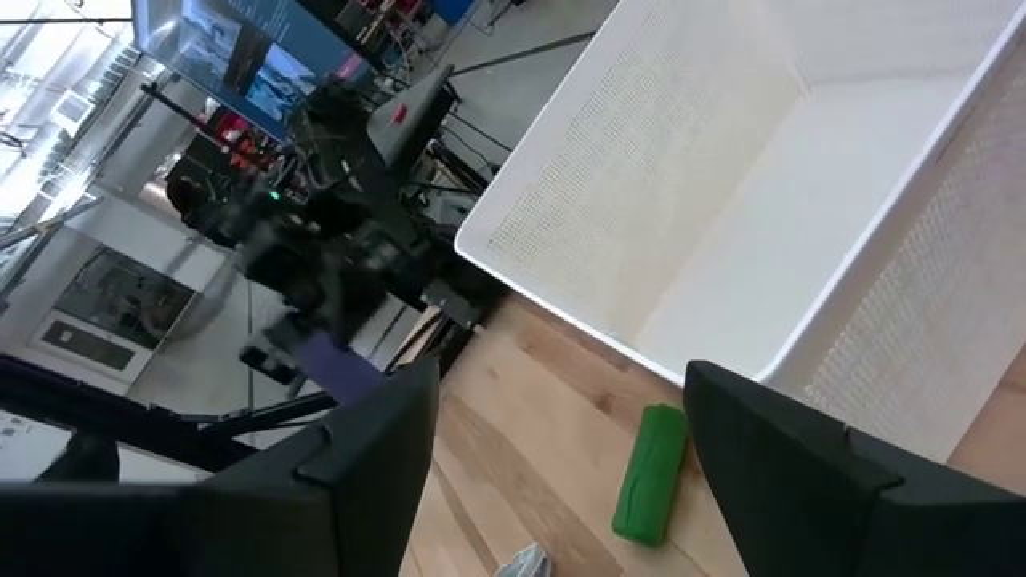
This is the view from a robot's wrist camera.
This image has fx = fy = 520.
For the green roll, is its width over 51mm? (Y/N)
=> N
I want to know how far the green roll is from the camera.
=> Roughly 398mm
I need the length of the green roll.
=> Roughly 105mm
